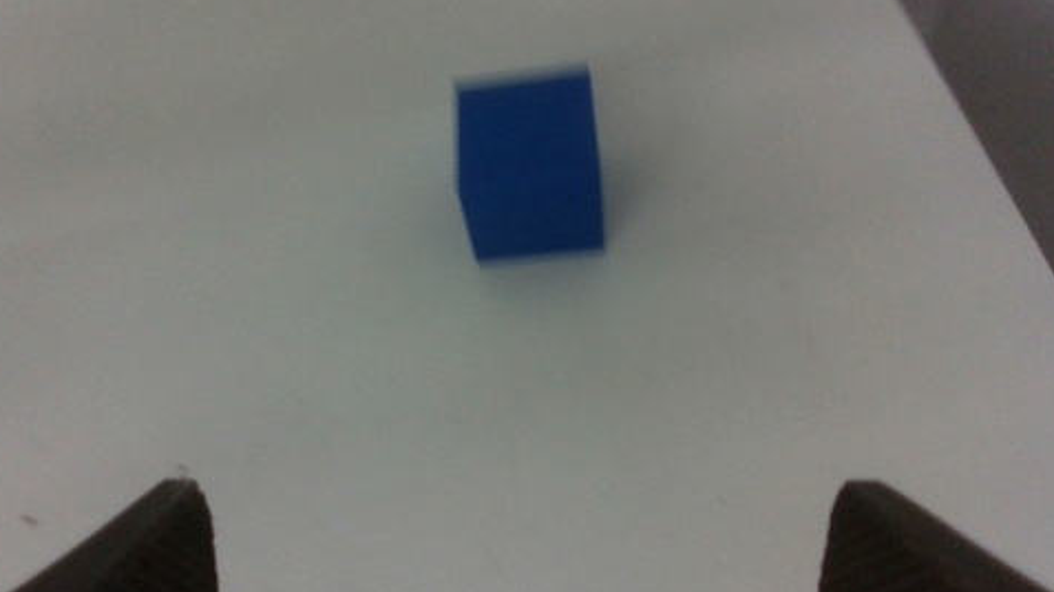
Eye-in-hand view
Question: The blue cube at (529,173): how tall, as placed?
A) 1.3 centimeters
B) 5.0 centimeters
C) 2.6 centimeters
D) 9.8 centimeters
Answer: B

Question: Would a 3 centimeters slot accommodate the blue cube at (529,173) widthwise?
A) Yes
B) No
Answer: B

